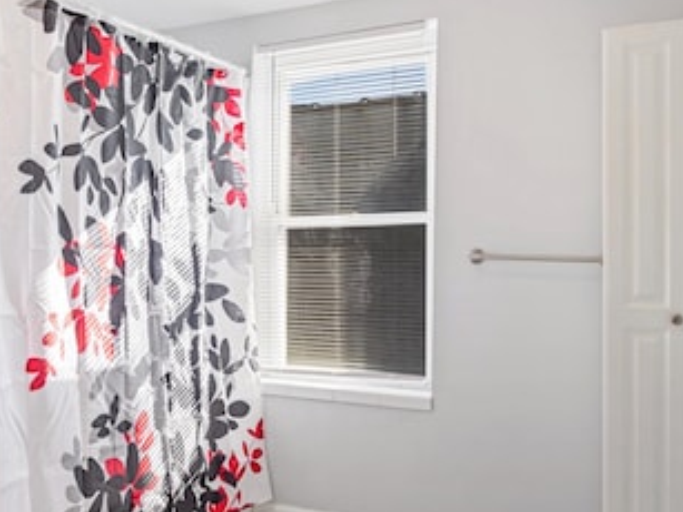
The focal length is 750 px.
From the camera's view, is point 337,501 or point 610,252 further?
point 337,501

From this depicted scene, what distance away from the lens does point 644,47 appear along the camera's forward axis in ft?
7.92

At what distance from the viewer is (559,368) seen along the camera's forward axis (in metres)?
2.90

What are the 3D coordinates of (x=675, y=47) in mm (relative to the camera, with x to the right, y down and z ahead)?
(979, -615, 2381)

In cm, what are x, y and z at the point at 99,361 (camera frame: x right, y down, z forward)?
(-79, 35, 238)

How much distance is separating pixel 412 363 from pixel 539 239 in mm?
739

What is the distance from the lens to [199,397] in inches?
115

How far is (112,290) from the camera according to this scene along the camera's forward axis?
8.01 feet

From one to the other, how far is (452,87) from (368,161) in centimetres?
47

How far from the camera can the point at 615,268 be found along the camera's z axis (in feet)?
7.97

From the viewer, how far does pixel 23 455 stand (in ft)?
6.83

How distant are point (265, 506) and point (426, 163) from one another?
1682 mm

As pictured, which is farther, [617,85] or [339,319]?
[339,319]

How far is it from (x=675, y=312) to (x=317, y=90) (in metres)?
1.78

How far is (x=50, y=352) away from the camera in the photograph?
217 cm

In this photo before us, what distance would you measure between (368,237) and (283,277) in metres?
0.45

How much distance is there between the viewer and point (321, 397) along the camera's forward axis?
328 centimetres

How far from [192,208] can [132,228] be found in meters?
0.41

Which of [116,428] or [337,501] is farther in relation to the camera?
[337,501]

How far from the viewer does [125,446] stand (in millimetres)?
2481

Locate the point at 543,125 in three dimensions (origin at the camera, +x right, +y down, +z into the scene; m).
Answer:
(0.75, -0.48, 2.94)
